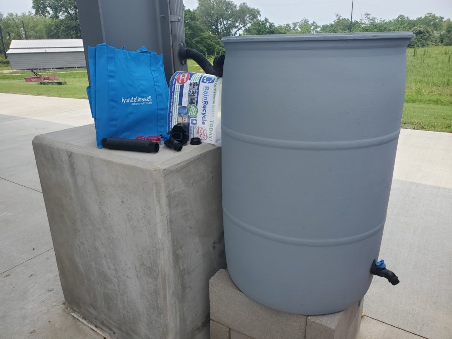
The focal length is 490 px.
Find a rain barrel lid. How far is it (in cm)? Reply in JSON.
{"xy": [322, 37], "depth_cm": 138.7}
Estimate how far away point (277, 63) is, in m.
1.459
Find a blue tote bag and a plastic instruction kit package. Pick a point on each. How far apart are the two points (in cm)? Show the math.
Blue tote bag: pixel (127, 92), depth: about 183.2 cm
Plastic instruction kit package: pixel (196, 105), depth: about 190.2 cm
Difference in the image plane: about 25.7 cm
Depth difference = 190.2 - 183.2 = 7.0 cm
Distance = sqrt(difference in the image plane^2 + depth difference^2) = sqrt(25.7^2 + 7.0^2) = 26.6 cm
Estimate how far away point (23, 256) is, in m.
2.798
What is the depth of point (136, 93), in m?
1.867
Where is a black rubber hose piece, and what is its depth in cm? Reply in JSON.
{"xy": [130, 145], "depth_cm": 177.8}
